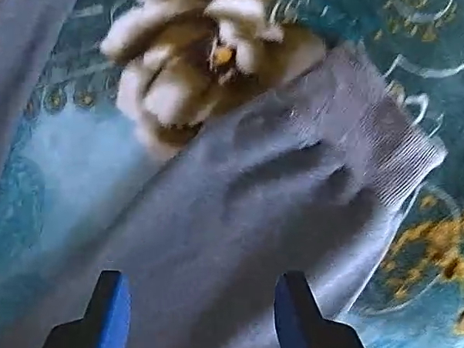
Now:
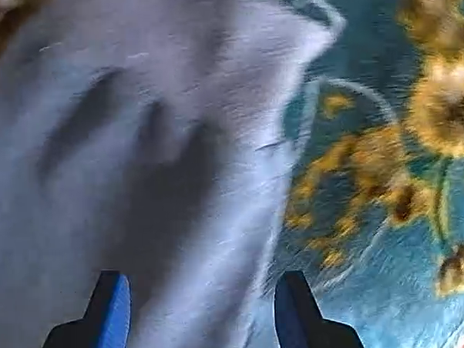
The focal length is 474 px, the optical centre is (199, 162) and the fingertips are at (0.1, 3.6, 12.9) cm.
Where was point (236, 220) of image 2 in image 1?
[363, 251]
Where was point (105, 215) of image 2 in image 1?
[273, 228]
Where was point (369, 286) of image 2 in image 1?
[417, 315]
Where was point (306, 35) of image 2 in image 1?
[434, 158]
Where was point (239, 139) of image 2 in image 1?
[385, 204]
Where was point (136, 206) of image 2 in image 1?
[298, 227]
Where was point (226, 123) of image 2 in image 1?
[382, 193]
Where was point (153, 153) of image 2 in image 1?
[330, 198]
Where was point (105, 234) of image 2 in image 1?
[265, 241]
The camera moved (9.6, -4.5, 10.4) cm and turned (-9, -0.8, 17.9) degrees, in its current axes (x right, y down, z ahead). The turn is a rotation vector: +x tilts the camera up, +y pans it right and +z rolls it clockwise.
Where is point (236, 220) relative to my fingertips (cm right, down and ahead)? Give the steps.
Same point in image 1: (363, 251)
Lens distortion: too large to triangulate
Estimated depth ~ 19.2 cm
Right of the camera = (x - centre x) * depth / focal length = (236 - 199) * 19.2 / 474 = 1.5 cm
Down from the camera = (y - centre y) * depth / focal length = (220 - 162) * 19.2 / 474 = 2.3 cm
Offset = (right, down, depth) - fingertips = (1.5, 2.3, 19.2) - (0.1, 3.6, 12.9) = (1.4, -1.3, 6.3) cm
If I closed now, would that point be between the fingertips? no
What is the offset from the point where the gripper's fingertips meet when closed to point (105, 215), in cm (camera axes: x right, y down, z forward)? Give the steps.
Same point in image 1: (273, 228)
Lens distortion: small
Without the rotation = (273, 228) rotated by (9, 0.8, -17.9) degrees = (284, 128)
Shift in x = 284 - 105 = 179 px
Pixels from centre = 284 - 199 = 85 px
Depth = (focal length * move right - pixels from centre * move ahead) / shift = (474 * 9.6 - 85 * 10.4) / 179 = (4550.4 - 884) / 179 = 3666.4 / 179 = 20.5 cm
Right of the camera = (x - centre x) * depth / focal length = (105 - 199) * 20.5 / 474 = -4.1 cm
Down from the camera = (y - centre y) * depth / focal length = (215 - 162) * 20.5 / 474 = 2.3 cm
Offset = (right, down, depth) - fingertips = (-4.1, 2.3, 20.5) - (0.1, 3.6, 12.9) = (-4.2, -1.3, 7.6) cm
If I closed now, would that point be between the fingertips? no
